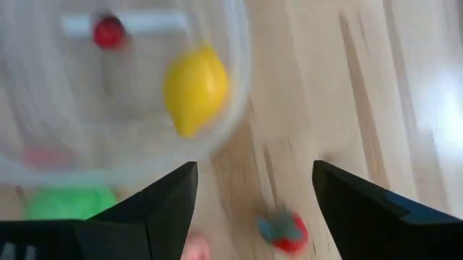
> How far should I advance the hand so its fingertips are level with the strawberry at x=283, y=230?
2.1 inches or so.
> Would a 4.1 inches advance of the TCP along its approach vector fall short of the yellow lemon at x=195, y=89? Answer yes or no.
No.
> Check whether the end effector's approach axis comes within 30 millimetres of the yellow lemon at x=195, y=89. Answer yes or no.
No.
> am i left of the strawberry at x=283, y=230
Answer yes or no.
Yes.
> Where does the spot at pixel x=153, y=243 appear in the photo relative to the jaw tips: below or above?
The spot at pixel x=153, y=243 appears below the jaw tips in the photo.
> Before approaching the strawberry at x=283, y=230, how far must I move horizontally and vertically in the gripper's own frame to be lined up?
The in-plane displacement from the gripper axis to the strawberry at x=283, y=230 amounts to 1.1 inches to the right and 3.4 inches down.
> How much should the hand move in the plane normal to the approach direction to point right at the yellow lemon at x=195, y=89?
You'd move 1.4 inches to the left and 1.2 inches up.
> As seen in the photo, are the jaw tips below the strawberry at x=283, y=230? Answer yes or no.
No.
